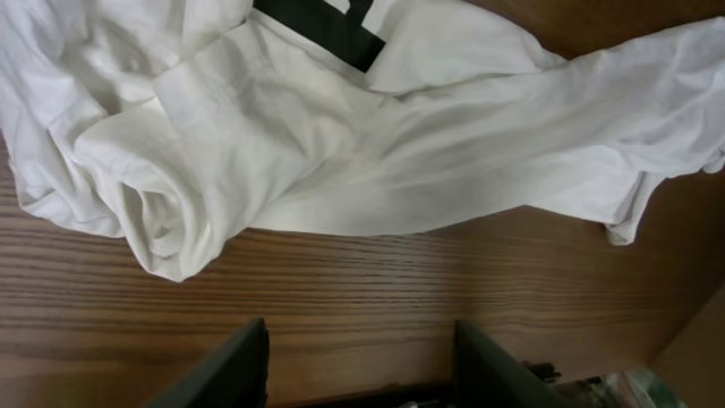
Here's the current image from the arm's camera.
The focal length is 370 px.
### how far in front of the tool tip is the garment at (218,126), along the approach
8.9 cm

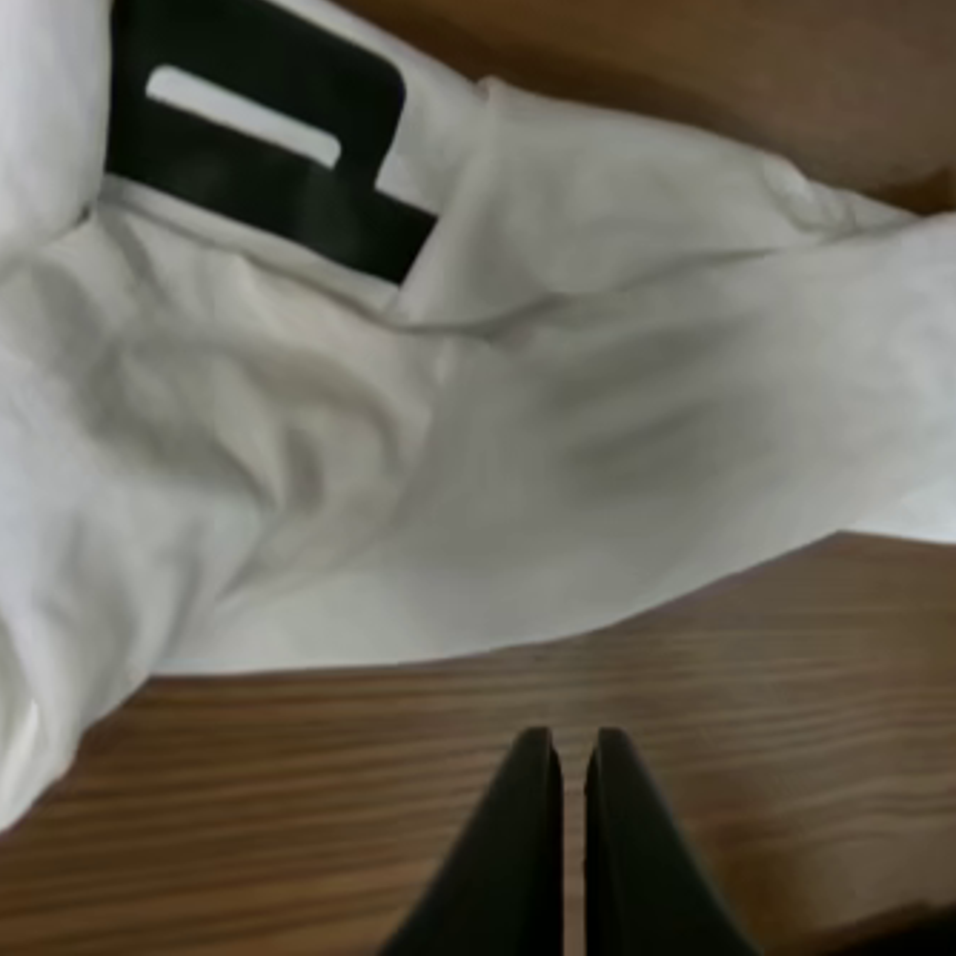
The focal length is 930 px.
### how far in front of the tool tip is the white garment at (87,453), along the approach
8.6 cm

